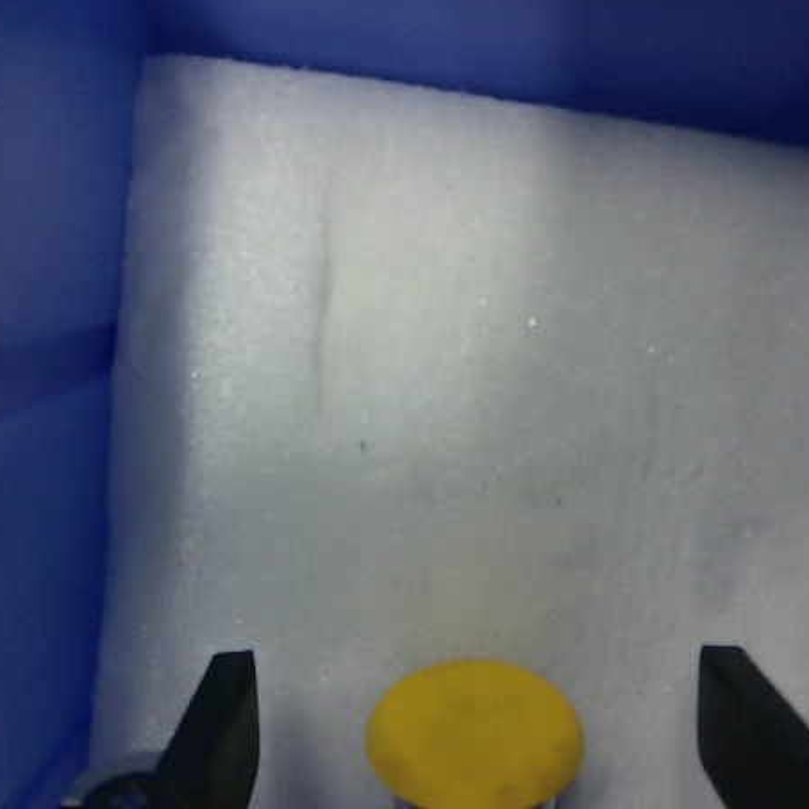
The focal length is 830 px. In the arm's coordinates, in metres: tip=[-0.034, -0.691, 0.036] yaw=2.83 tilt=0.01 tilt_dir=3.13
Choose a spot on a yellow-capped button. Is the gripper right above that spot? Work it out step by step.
Yellow-capped button: at (468, 733)
Spot straight below the gripper: (472, 680)
Error right in the picture ≈ -0.001 m
Error up in the picture ≈ -0.003 m
Picture right, in the arm's axes = (cos(yaw), sin(yaw)) = (cos(2.83), sin(2.83)) = (-0.952, 0.307)
Picture up, in the arm's axes = (-sin(yaw), cos(yaw)) = (-0.307, -0.952)
Move = error right × picture right + error up × picture up = -0.001 × (-0.952, 0.307) + (-0.003) × (-0.307, -0.952) = (0.002, 0.003) m
Target = tip + move = (-0.034, -0.691) + (0.002, 0.003) = (-0.032, -0.688) m
Distance to move = √(0.002² + 0.003²) = 0.004 m
Lined up (within 0.02 m)? 0.004 < 0.02, so yes
